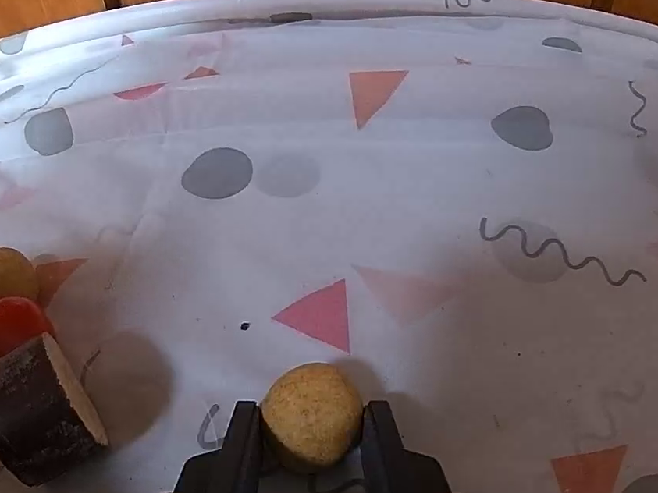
<question>I'm curious how wide the small tan round fruit @ (310, 410) is. Measure in centimetres.</question>
<answer>To fit around the small tan round fruit @ (310, 410), the fingers should spread 2.3 centimeters.</answer>
<question>I'm trying to figure out if the small tan round fruit @ (310, 410) or the patterned cloth @ (622, 273) is closer to the camera. Which?</question>
<answer>The small tan round fruit @ (310, 410) and the patterned cloth @ (622, 273) differ in depth, and the closer of them is the small tan round fruit.</answer>
